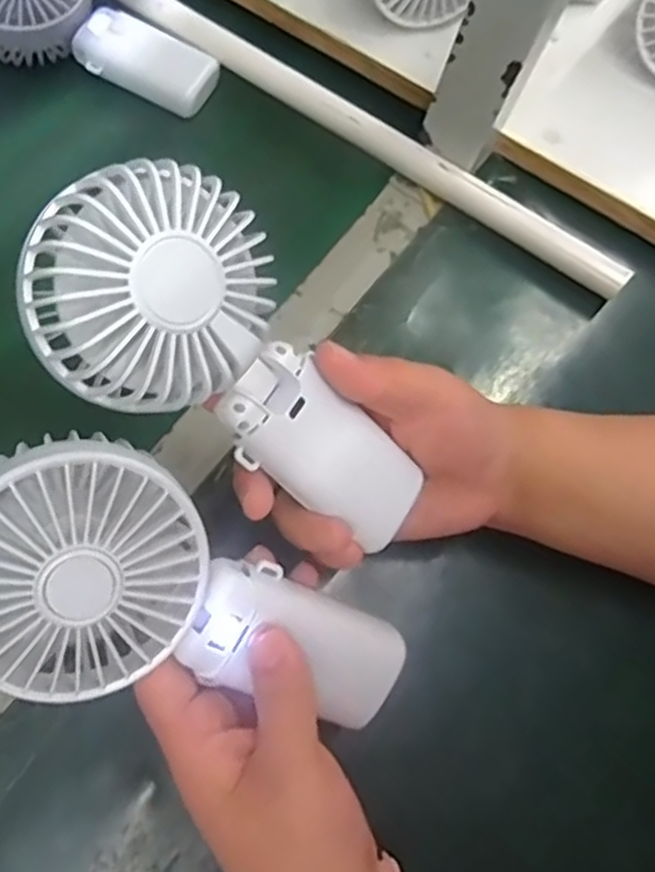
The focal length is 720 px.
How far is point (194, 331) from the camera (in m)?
0.253
